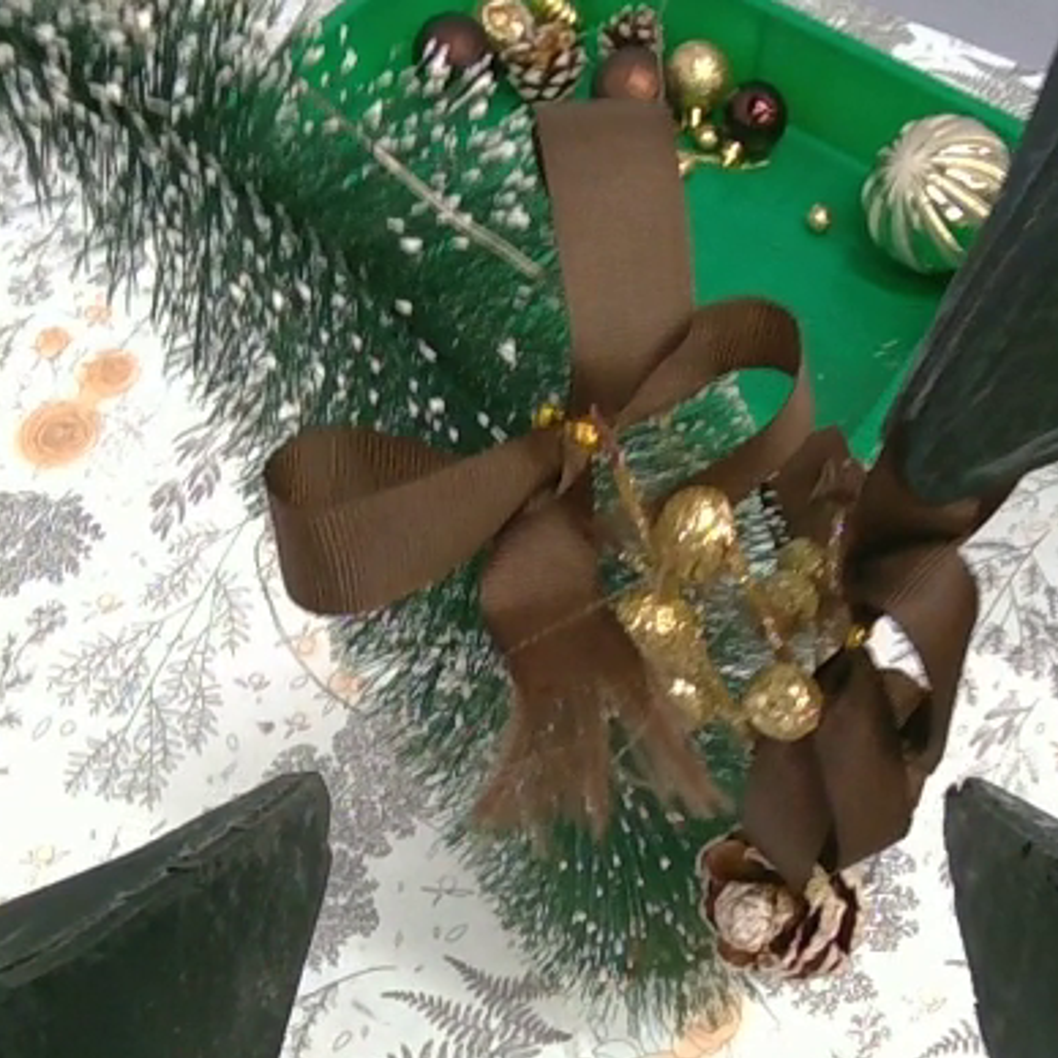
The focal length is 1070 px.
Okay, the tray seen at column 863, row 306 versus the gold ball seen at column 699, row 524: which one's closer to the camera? the gold ball
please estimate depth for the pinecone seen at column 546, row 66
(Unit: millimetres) approx. 592 millimeters
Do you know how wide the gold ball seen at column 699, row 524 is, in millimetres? approx. 12 millimeters
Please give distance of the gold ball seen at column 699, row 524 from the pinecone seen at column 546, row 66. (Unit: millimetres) approx. 544 millimeters
